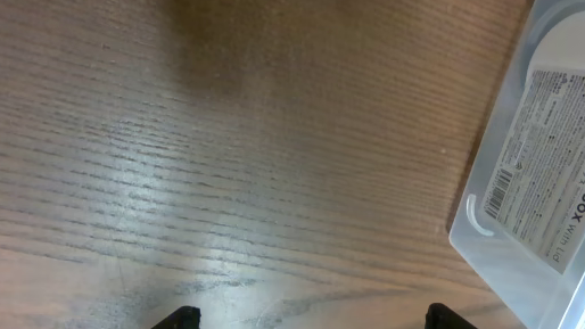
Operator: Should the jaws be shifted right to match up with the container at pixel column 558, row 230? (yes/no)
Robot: Yes
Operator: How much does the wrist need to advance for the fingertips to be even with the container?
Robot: 52 millimetres
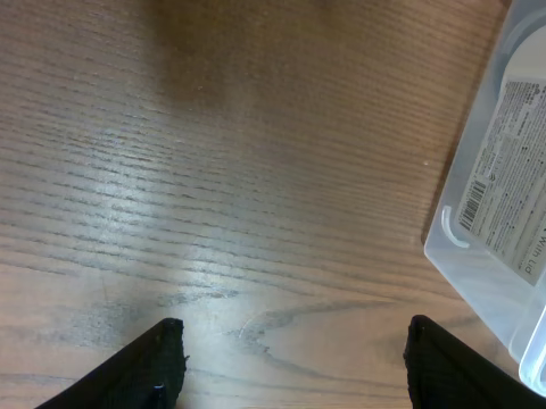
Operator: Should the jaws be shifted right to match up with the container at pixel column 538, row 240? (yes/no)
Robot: Yes
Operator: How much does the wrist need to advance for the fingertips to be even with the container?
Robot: 53 millimetres
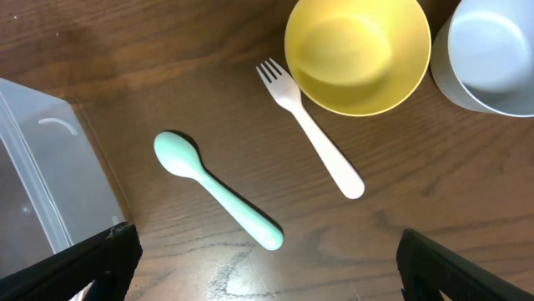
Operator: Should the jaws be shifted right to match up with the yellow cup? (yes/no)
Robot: Yes
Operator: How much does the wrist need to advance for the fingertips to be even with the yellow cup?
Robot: 212 millimetres
